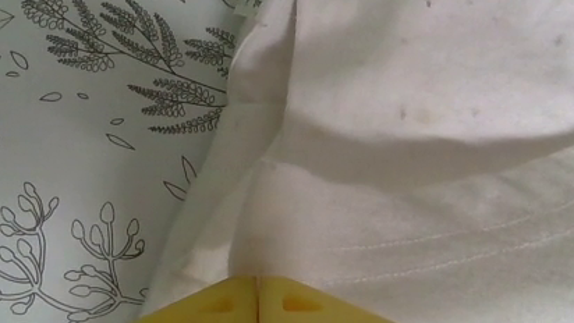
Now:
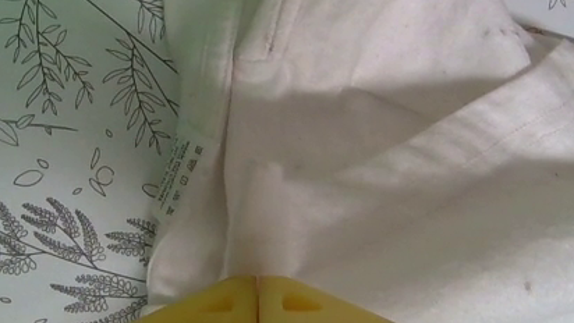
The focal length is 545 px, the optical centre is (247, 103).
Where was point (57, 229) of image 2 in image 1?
[136, 30]
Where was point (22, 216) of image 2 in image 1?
[101, 14]
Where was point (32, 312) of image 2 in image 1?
[109, 111]
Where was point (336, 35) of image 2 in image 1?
out of view
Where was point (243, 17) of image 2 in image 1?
out of view
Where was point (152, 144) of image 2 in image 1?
out of view
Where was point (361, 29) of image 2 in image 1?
out of view
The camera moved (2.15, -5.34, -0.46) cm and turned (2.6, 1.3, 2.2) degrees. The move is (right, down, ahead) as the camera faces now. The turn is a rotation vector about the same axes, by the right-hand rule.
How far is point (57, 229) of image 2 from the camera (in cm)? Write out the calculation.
In image 1: (136, 30)
Lens distortion: small
Corrected for the turn = (136, 30) rotated by (-2.6, -1.3, -2.2) degrees = (121, 59)
Shift in y = 59 - 229 = -170 px
Pixels from centre = 59 - 103 = -44 px
Depth = (focal length · move down - pixels from centre · move ahead) / shift = (545 · (-5.34) - (-44) · (-0.46)) / (-170) = (-2910.3 - 20.24) / (-170) = -2930.54 / (-170) = 17.2 cm
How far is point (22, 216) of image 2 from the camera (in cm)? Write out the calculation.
In image 1: (101, 14)
Lens distortion: small
Corrected for the turn = (101, 14) rotated by (-2.6, -1.3, -2.2) degrees = (86, 45)
Shift in y = 45 - 216 = -171 px
Pixels from centre = 45 - 103 = -58 px
Depth = (focal length · move down - pixels from centre · move ahead) / shift = (545 · (-5.34) - (-58) · (-0.46)) / (-171) = (-2910.3 - 26.68) / (-171) = -2936.98 / (-171) = 17.2 cm
